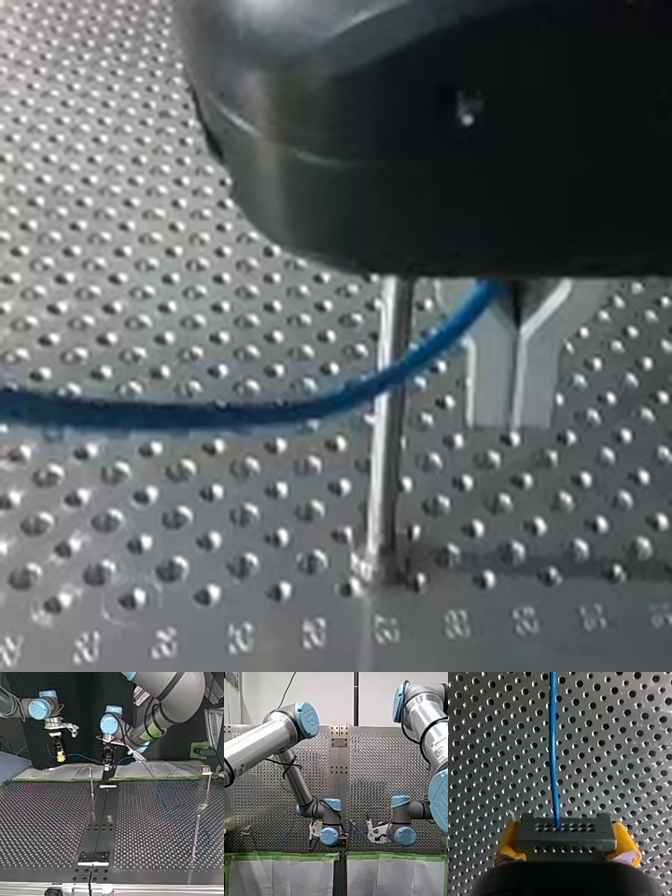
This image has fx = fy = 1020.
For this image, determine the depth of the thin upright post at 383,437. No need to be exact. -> Depth: 270mm.
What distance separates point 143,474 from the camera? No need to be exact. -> Its depth is about 330mm.
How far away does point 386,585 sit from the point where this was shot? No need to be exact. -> 295mm or so.
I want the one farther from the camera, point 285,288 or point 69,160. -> I'd go with point 69,160.
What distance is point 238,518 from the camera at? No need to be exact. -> It's 320mm away.
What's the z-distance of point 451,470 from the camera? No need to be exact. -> 333mm.
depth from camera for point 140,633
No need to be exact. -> It's 282mm away.
